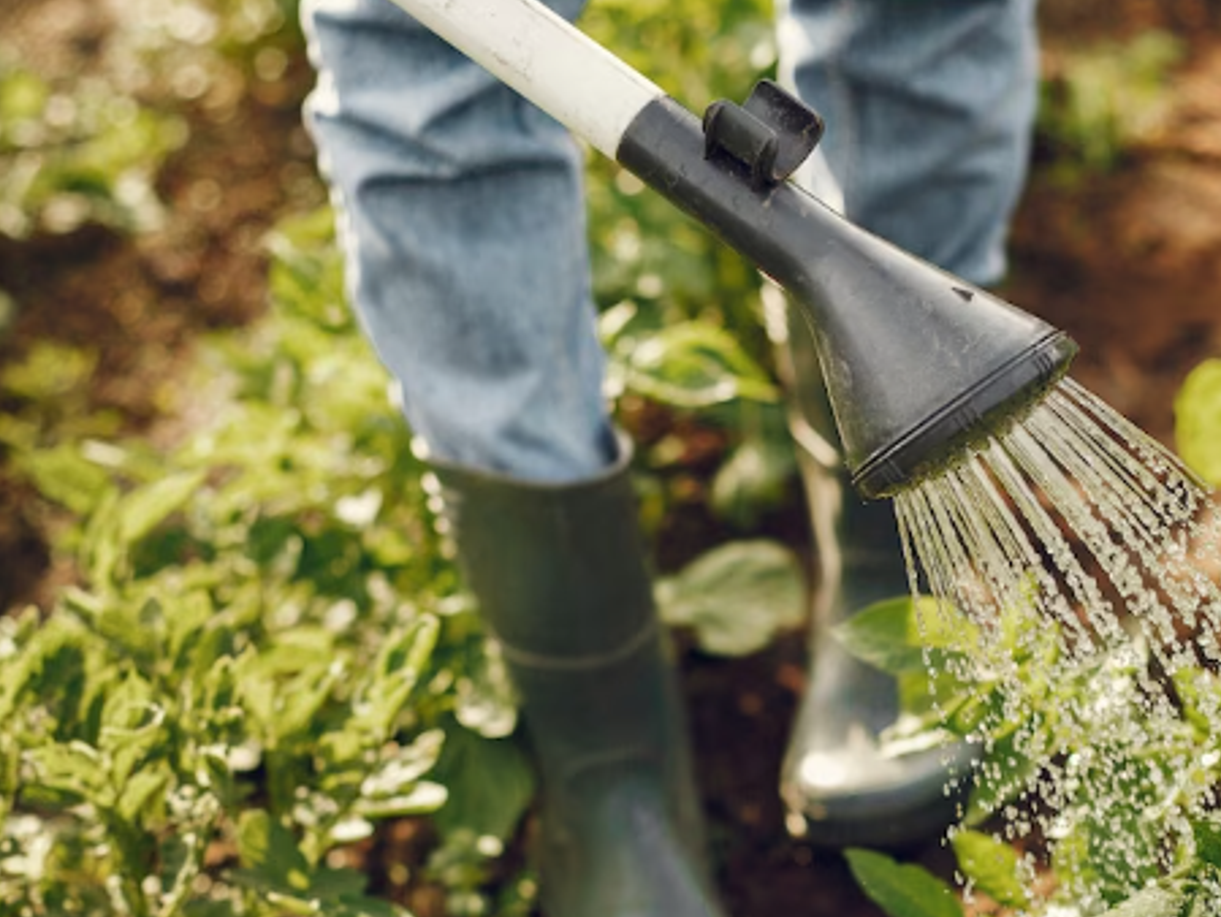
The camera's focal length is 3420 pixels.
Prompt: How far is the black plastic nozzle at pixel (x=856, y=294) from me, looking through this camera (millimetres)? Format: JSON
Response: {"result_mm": 1347}

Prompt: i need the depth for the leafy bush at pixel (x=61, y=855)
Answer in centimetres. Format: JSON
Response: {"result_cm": 160.9}

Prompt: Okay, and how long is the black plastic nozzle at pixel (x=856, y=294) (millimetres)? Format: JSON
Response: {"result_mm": 186}

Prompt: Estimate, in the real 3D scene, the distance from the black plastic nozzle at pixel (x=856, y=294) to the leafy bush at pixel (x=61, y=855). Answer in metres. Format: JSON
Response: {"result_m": 0.510}

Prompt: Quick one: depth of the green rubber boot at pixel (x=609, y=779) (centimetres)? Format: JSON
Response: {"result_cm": 174.2}

